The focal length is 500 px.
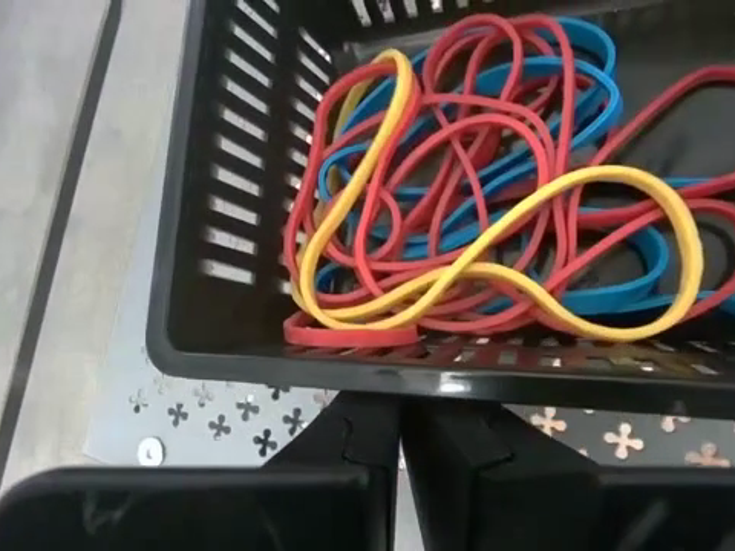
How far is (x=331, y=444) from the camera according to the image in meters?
0.063

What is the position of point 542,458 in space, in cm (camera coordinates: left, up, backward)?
(-2.1, -2.2, -6.0)

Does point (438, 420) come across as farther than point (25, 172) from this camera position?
No

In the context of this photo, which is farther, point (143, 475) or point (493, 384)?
point (493, 384)

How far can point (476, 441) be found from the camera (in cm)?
6.5

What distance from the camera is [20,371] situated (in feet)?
5.159

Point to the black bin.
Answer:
[231, 331]

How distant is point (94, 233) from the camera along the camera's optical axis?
5.114ft

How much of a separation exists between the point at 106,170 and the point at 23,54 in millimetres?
712

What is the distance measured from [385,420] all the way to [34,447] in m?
1.851

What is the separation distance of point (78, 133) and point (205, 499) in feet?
6.406

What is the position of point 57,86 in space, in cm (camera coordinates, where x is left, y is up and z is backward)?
(110.8, 67.6, -173.5)

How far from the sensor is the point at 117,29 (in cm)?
168.1

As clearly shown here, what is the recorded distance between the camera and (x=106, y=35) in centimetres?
169.2

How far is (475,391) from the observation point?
0.080 metres

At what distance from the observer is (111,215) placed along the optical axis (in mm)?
1547

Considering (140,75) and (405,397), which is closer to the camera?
(405,397)

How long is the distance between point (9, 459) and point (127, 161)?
3.361ft
